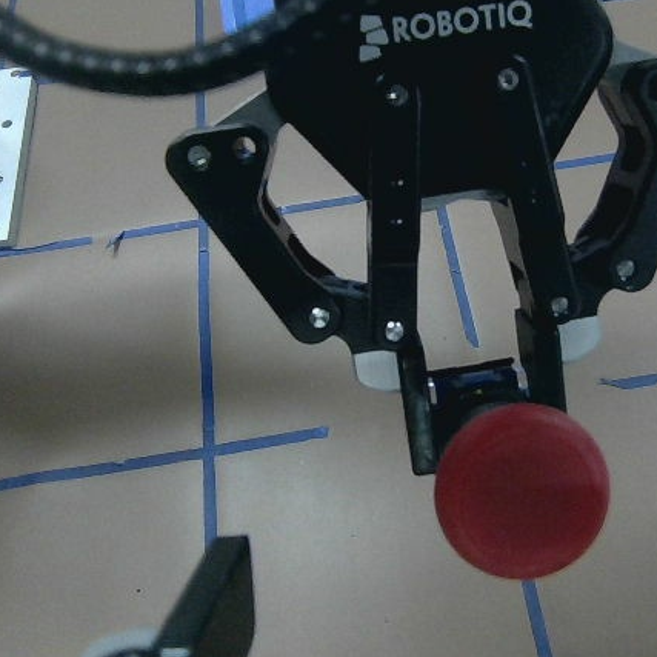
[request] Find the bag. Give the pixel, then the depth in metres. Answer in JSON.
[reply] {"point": null, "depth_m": null}
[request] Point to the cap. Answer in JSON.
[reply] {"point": [520, 490]}
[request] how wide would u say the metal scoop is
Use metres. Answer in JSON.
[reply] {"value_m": null}
